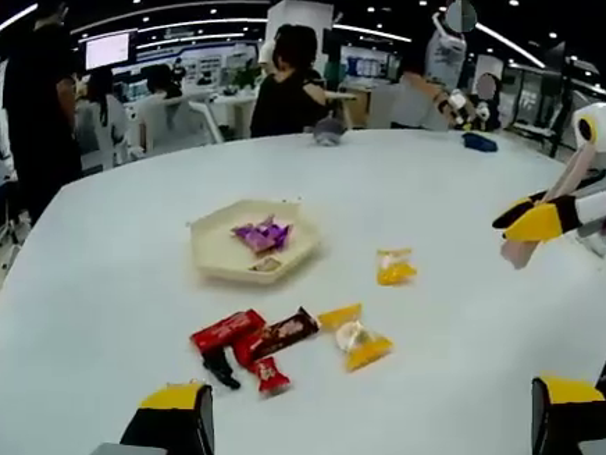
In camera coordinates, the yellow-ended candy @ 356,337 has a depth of 11 inches.
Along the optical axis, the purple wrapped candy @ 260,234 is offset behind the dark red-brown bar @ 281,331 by 6 inches.
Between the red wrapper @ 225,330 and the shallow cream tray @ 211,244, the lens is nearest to the red wrapper.
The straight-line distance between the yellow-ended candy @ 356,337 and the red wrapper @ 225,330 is 6 inches.
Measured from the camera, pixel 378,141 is 43 inches away.
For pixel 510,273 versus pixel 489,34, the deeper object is pixel 489,34.
